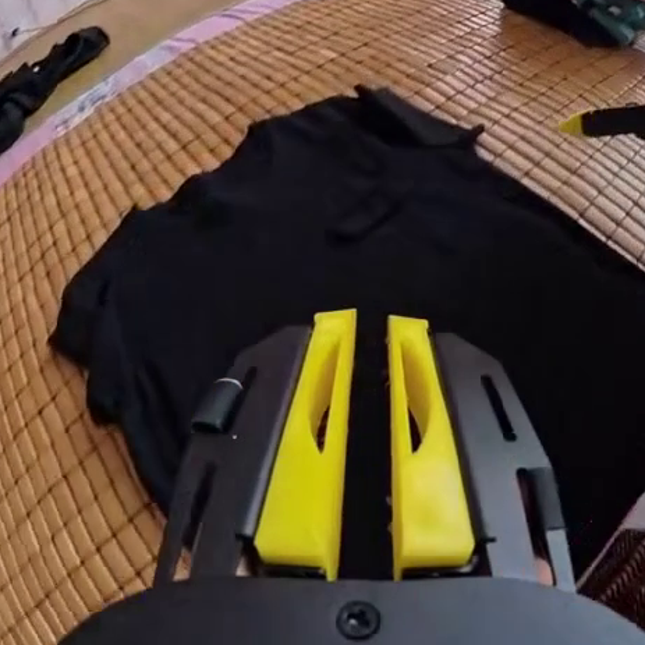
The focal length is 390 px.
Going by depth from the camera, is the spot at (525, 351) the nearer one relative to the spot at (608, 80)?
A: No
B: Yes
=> B
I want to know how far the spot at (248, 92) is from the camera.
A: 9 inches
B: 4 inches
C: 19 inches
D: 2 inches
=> C
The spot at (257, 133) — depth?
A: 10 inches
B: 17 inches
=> B
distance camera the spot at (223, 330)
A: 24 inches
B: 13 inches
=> B
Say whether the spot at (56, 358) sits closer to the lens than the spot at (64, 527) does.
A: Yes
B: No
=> B
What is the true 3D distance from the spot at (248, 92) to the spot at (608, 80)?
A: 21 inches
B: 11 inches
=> A
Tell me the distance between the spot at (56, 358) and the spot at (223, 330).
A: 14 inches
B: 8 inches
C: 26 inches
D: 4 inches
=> B
